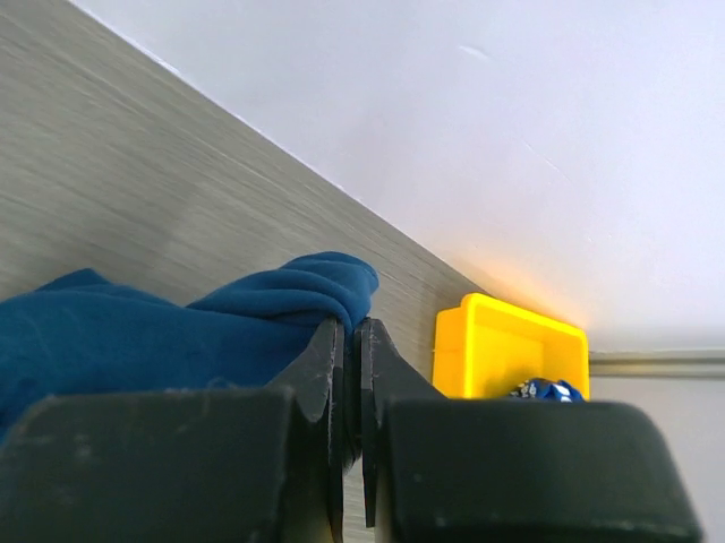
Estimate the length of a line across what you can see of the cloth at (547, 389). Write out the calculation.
Real size ≈ 7.6 cm
Edges: (517, 387), (579, 392)
Size in pixels = √((579 - 517)² + (392 - 387)²) = 62 px
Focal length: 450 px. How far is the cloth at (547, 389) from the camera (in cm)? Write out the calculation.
Depth = focal length × real size / size in pixels = 450 × 7.6 / 62 = 55.2 cm
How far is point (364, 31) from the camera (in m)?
0.29
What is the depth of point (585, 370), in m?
0.59
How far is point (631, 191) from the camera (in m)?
0.36
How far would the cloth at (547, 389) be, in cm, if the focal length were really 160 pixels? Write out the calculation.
Depth = focal length × real size / size in pixels = 160 × 7.6 / 62 = 19.6 cm
